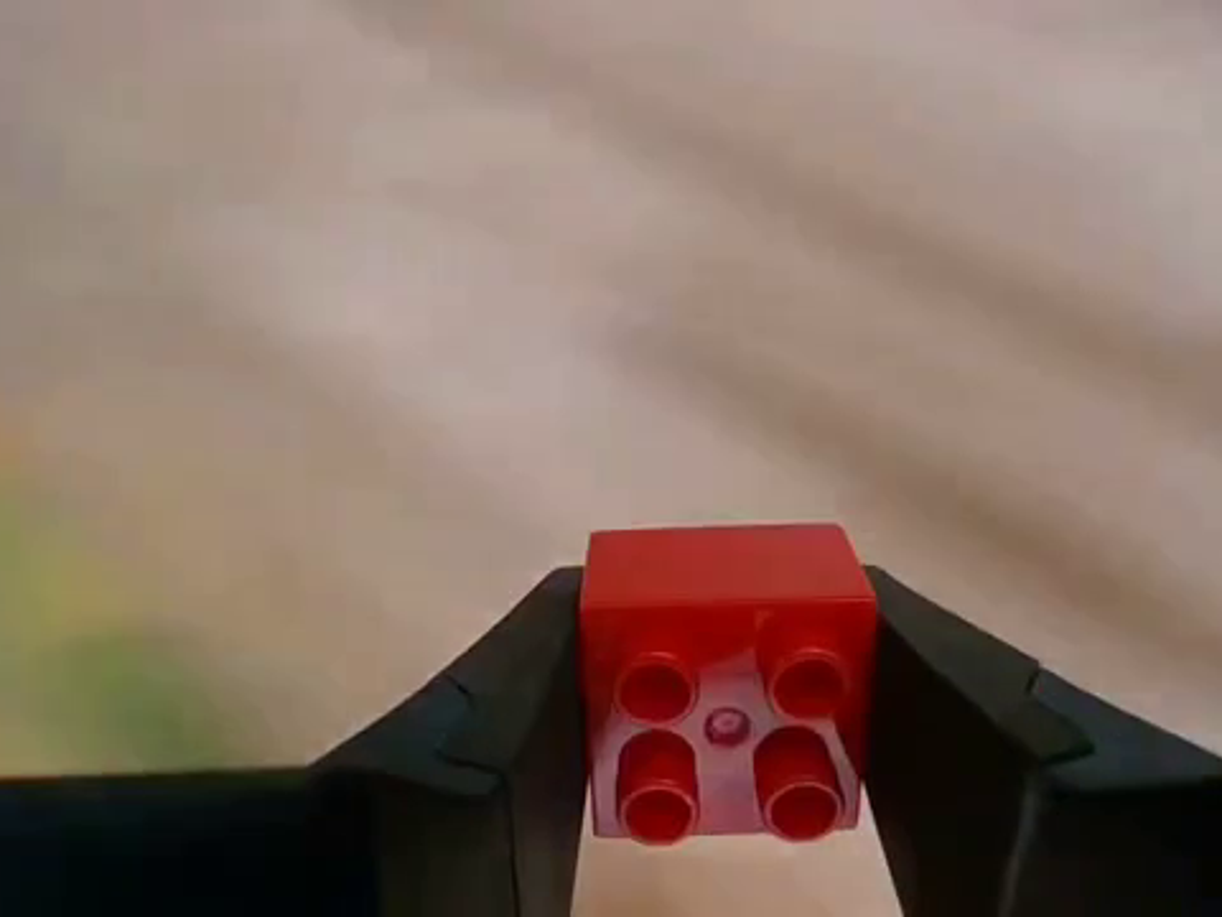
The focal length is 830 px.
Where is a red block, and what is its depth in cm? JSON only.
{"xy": [724, 610], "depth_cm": 9.1}
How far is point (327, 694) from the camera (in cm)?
23.2
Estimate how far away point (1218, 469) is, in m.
0.154
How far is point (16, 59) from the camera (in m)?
0.291
